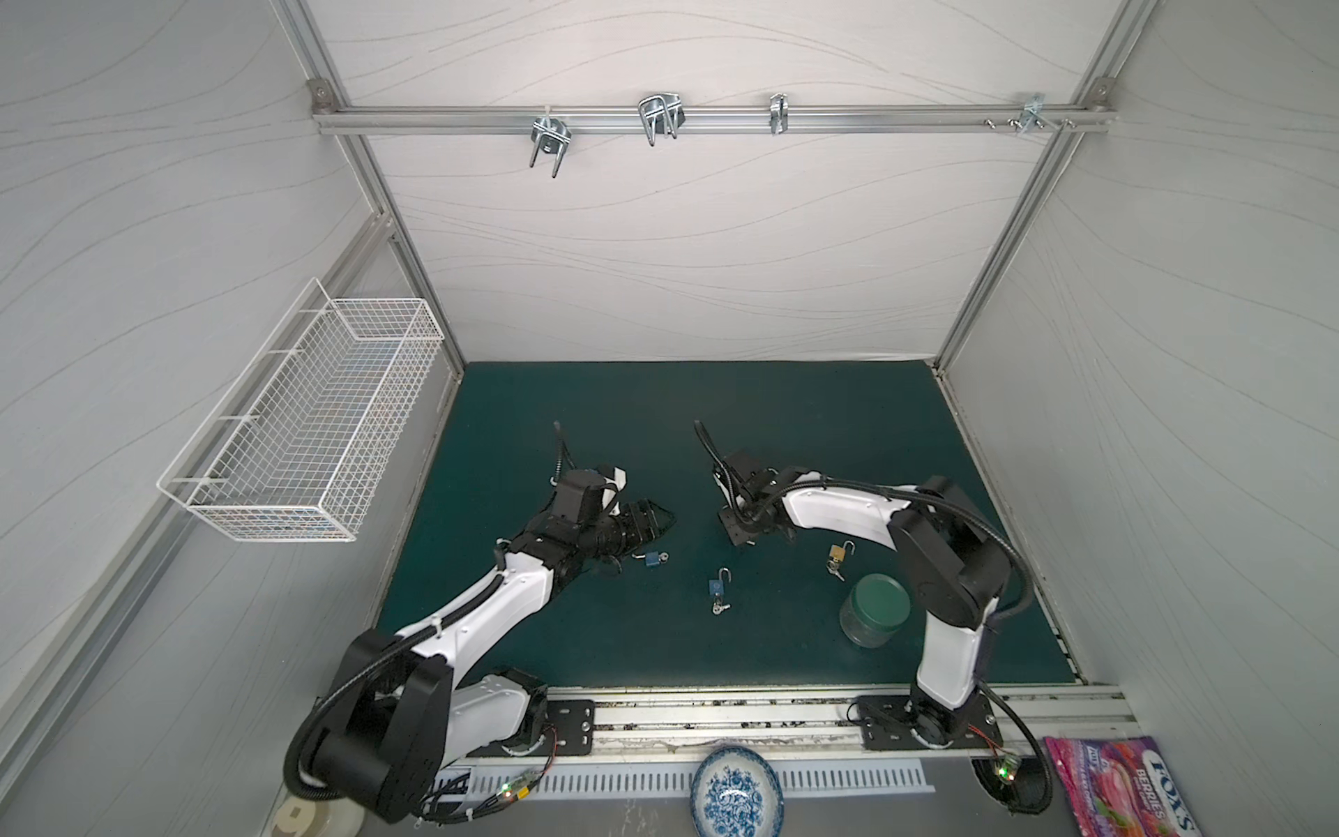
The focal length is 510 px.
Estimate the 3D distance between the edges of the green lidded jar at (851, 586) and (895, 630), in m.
0.08
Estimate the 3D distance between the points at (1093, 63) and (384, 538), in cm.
143.5
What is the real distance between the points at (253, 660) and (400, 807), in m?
0.42
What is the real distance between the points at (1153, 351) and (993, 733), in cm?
59.6
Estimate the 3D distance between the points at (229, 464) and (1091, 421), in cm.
122.1
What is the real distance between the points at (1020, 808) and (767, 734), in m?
0.34
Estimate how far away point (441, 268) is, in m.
1.06
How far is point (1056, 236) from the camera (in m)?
0.92
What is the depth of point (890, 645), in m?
0.82
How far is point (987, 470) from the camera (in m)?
1.12
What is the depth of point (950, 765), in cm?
72.8
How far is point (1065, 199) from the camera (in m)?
0.91
